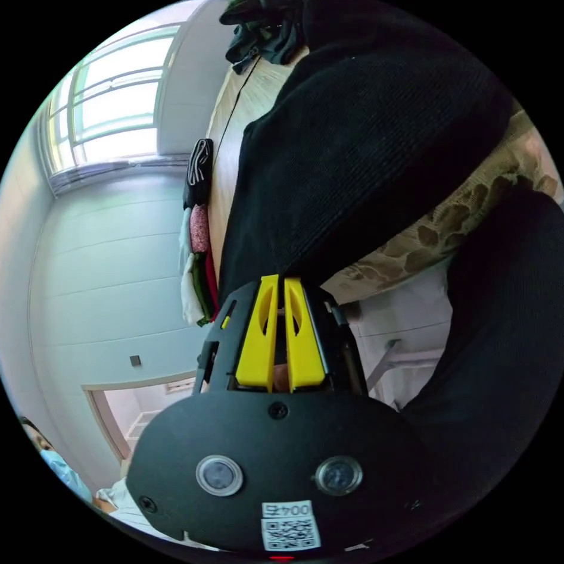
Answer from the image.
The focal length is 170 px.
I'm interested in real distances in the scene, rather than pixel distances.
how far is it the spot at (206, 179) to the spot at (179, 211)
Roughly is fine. Approximately 2.3 meters.
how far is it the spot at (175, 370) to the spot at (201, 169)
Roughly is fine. Approximately 2.8 meters.
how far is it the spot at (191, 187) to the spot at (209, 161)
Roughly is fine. Approximately 0.3 meters.
